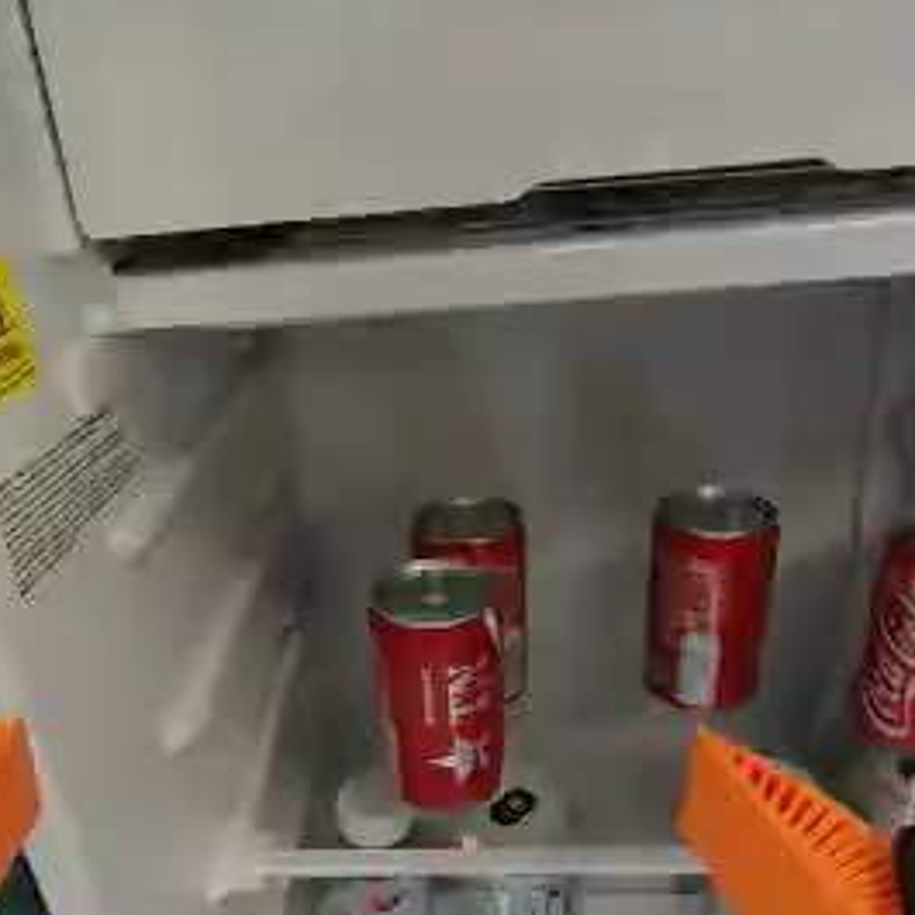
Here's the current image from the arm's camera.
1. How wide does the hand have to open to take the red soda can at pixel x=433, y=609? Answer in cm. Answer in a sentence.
Side to side, the width of the red soda can at pixel x=433, y=609 is about 5.0cm.
